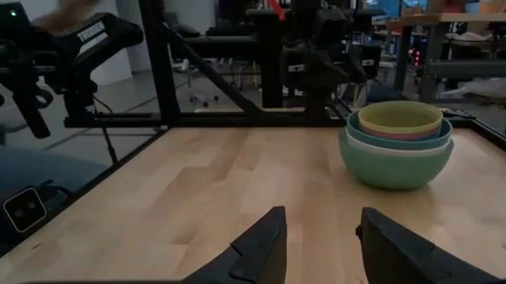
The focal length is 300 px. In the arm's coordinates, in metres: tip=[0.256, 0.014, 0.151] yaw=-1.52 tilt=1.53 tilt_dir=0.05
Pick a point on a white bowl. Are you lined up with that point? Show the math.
White bowl: at (355, 143)
Where the gripper would land if lowered vertically: below the picture
Offset right in the picture ~ 0.082 m
Offset up in the picture ~ 0.319 m
Picture right, in the arm's axes = (cos(yaw), sin(yaw)) = (cos(-1.52), sin(-1.52)) = (0.051, -0.999)
Picture up, in the arm's axes = (-sin(yaw), cos(yaw)) = (0.999, 0.051)
Move = offset right * picture right + offset up * picture up = 0.082 * (0.051, -0.999) + 0.319 * (0.999, 0.051) = (0.323, -0.066) m
Target = tip + move = (0.256, 0.014) + (0.323, -0.066) = (0.579, -0.052) m
Distance to move = sqrt(0.323**2 + (-0.066)**2) = 0.330 m
Lined up (within 0.02 m)? 0.330 >= 0.02, so no
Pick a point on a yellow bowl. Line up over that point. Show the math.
Yellow bowl: at (409, 117)
Where the gripper would land if lowered vertically: below the picture
Offset right in the picture ~ 0.177 m
Offset up in the picture ~ 0.374 m
Picture right, in the arm's axes = (cos(yaw), sin(yaw)) = (cos(-1.52), sin(-1.52)) = (0.051, -0.999)
Picture up, in the arm's axes = (-sin(yaw), cos(yaw)) = (0.999, 0.051)
Move = offset right * picture right + offset up * picture up = 0.177 * (0.051, -0.999) + 0.374 * (0.999, 0.051) = (0.383, -0.158) m
Target = tip + move = (0.256, 0.014) + (0.383, -0.158) = (0.639, -0.144) m
Distance to move = sqrt(0.383**2 + (-0.158)**2) = 0.414 m
Lined up already (within 0.02 m)? 0.414 >= 0.02, so no
